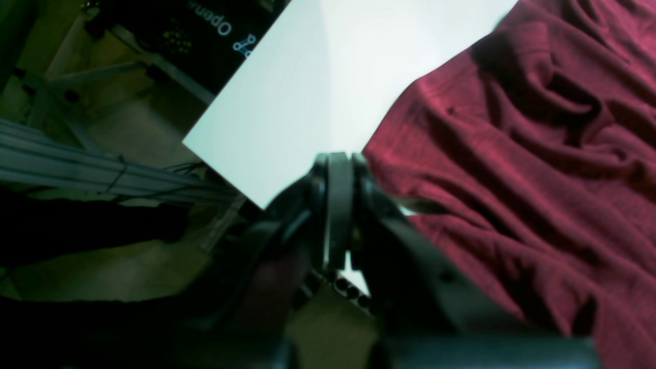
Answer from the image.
In this image, the depth of the spot at pixel (x=56, y=287) is roughly 115 cm.
From the viewpoint of this photo, the spot at pixel (x=451, y=126) is 22 cm away.
Between the spot at pixel (x=91, y=261) and the spot at pixel (x=608, y=191), the distance is 157 cm.
Judging by eye, the spot at pixel (x=608, y=191) is 21 cm from the camera.
The spot at pixel (x=68, y=114) sits 122 cm from the camera.
